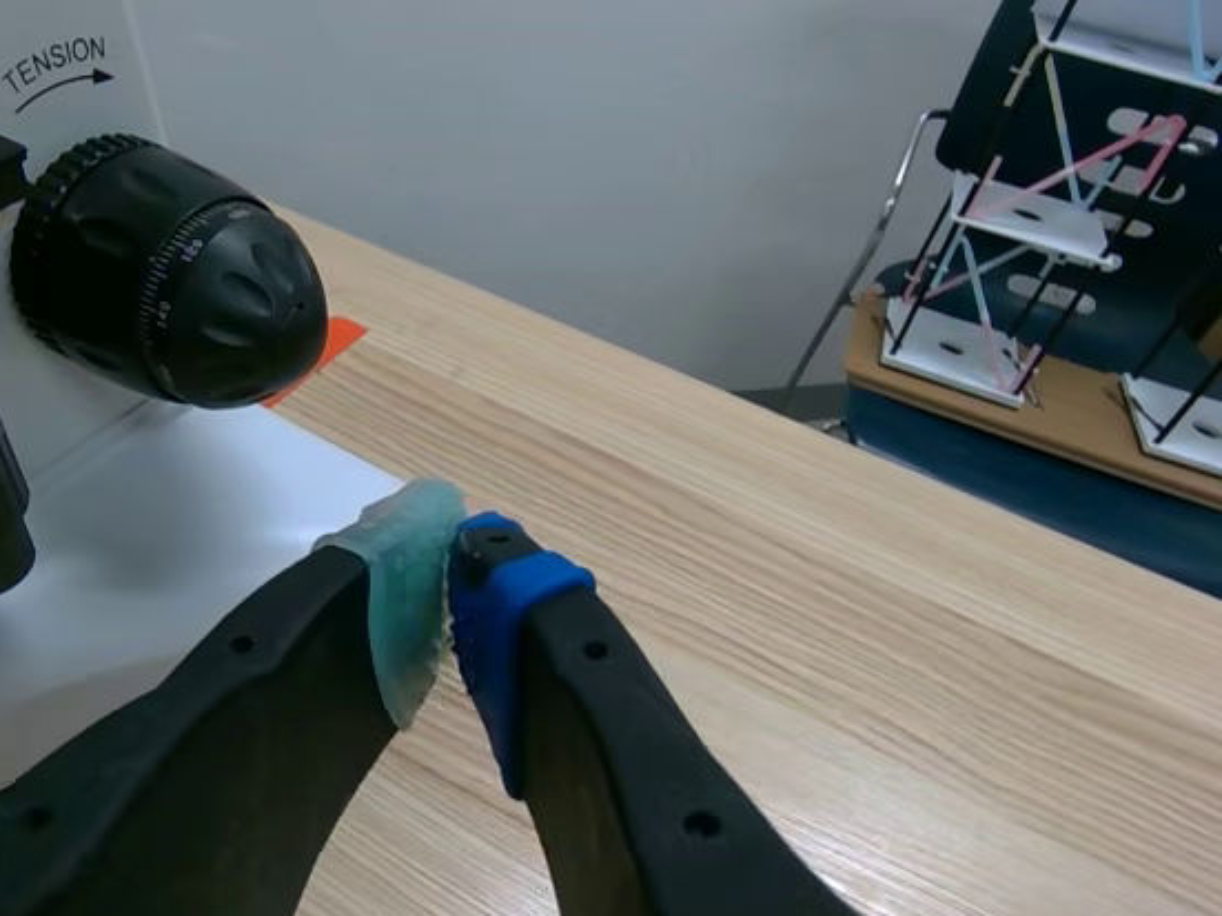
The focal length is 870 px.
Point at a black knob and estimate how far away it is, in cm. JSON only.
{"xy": [169, 276], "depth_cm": 18.0}
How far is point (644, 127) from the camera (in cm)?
115.3
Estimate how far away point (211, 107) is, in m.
1.043
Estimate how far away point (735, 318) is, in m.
1.333
